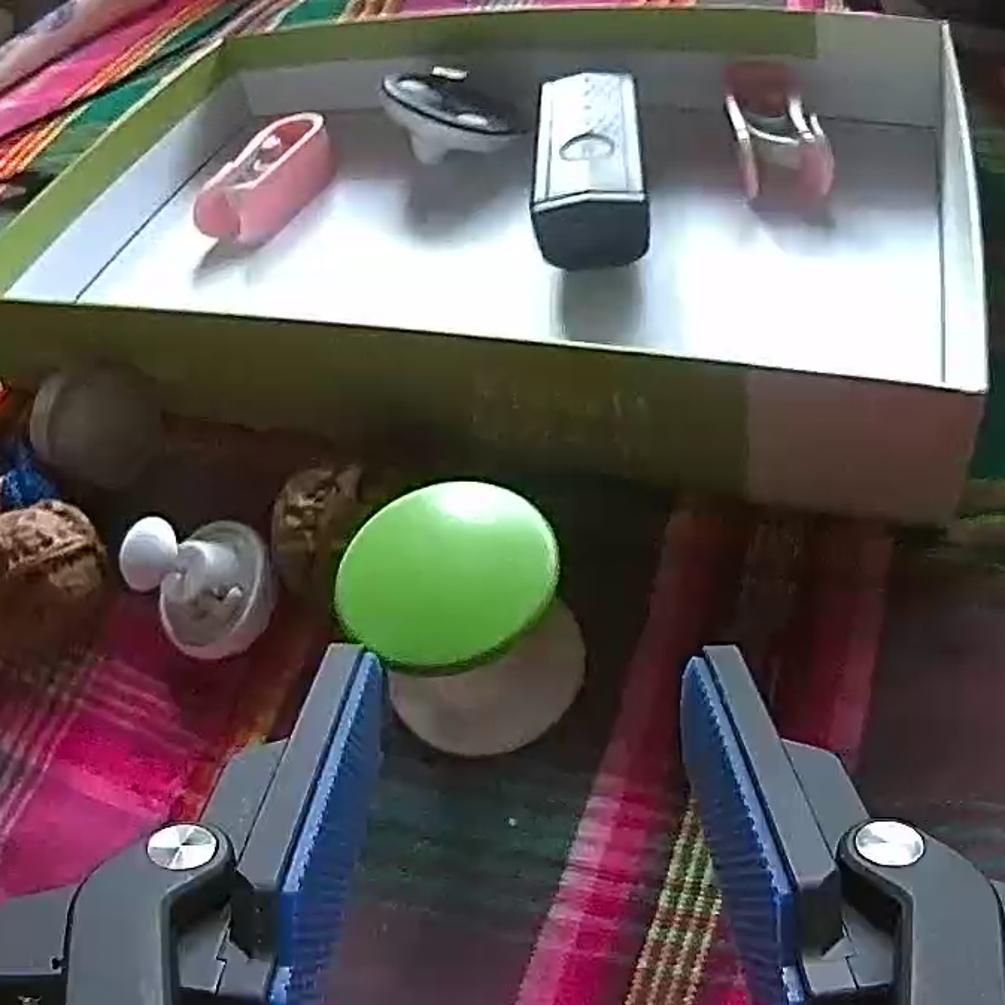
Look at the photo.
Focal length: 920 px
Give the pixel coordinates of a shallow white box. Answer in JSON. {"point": [861, 455]}
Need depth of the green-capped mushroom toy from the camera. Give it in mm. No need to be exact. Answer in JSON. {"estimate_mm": 130}
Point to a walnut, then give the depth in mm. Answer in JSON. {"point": [41, 582], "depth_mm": 157}
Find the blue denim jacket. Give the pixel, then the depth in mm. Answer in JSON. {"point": null, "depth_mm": null}
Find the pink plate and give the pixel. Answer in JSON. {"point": null}
